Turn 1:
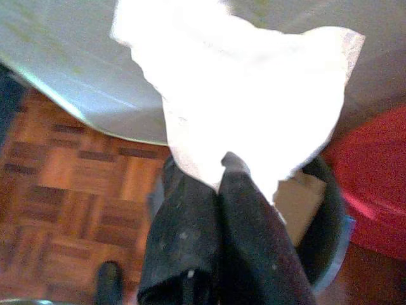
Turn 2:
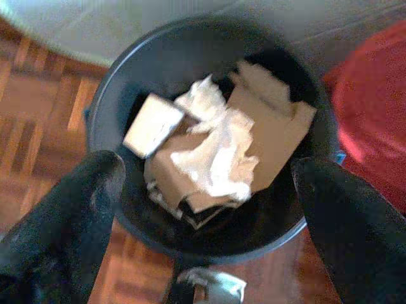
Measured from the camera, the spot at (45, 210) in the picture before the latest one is 739 mm away.
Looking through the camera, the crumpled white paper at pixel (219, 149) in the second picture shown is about 357 mm away.
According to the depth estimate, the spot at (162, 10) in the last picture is 357 mm from the camera.
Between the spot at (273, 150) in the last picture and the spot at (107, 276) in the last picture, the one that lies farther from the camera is the spot at (107, 276) in the last picture.
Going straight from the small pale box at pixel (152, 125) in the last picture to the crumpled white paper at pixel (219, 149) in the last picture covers 98 mm.
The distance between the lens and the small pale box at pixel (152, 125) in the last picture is 357 mm.
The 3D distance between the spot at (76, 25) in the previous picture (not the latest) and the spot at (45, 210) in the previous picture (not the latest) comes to 630 mm.
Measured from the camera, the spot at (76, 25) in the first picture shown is 290 mm away.
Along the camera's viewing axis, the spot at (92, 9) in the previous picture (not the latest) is 260 mm out.
